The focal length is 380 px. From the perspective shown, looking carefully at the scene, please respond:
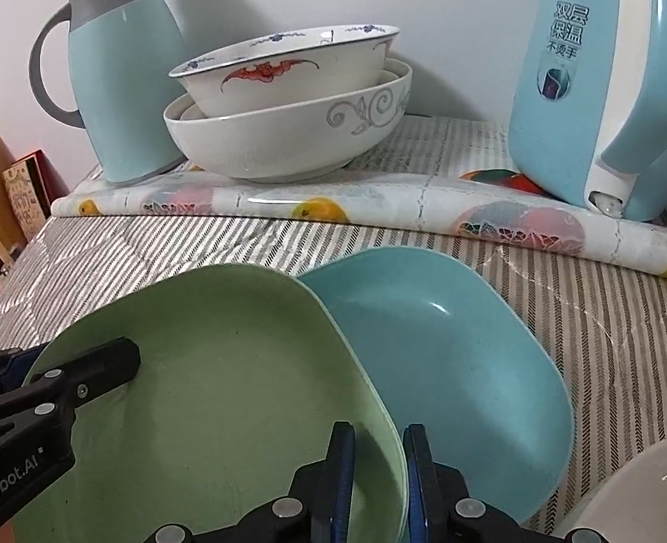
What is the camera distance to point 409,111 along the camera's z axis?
0.371 meters

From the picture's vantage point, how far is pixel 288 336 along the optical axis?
14.1 centimetres

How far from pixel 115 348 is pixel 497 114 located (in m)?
0.375

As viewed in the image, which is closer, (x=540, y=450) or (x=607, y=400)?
(x=540, y=450)

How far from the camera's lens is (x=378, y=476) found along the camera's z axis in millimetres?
98

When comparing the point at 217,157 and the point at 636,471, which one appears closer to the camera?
the point at 636,471

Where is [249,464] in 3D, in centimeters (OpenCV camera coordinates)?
(-3.2, 6.8, 12.2)

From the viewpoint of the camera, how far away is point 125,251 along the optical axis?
10.97 inches

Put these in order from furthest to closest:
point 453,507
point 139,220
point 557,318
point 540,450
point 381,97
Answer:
point 139,220 → point 381,97 → point 557,318 → point 540,450 → point 453,507

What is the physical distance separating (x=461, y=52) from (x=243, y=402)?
0.351 m

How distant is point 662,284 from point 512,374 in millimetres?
149

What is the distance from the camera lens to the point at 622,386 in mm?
145

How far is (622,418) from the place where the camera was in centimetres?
13.4

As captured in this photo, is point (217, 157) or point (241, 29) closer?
point (217, 157)

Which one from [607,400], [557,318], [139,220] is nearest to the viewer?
[607,400]

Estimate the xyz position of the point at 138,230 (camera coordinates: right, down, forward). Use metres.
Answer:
(-0.165, -0.040, 0.292)

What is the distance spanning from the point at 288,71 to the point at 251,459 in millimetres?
208

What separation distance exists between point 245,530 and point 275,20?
420mm

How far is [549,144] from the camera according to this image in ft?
0.723

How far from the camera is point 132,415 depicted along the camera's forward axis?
0.139m

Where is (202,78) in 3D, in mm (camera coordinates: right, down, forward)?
(-88, -129, 218)

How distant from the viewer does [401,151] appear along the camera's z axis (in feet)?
1.008

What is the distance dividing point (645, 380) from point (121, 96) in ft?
1.472
